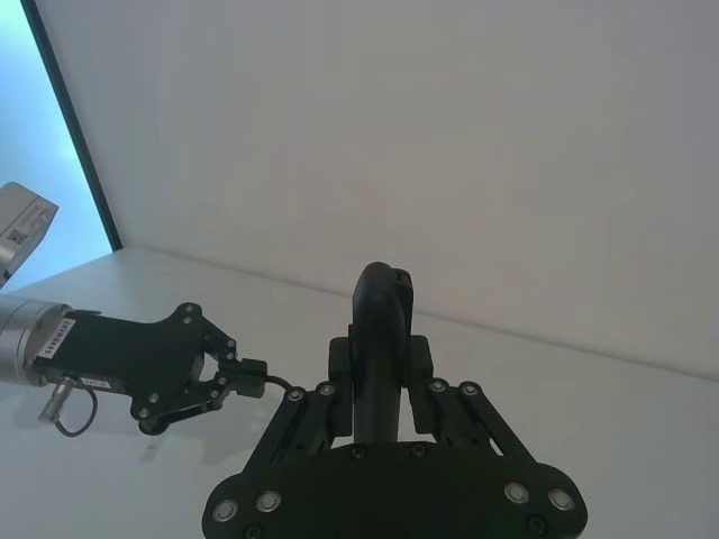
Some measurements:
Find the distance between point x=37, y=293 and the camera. 75.4 cm
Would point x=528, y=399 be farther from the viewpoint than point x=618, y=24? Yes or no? Yes
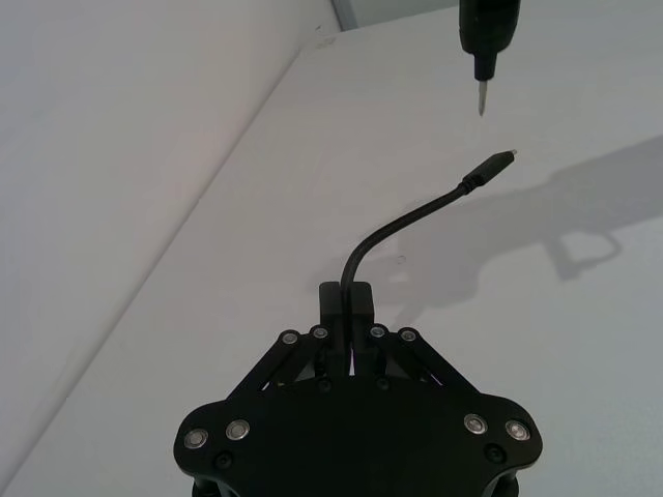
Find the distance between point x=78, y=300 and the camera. 39.4 cm
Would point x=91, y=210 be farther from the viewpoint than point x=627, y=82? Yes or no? Yes
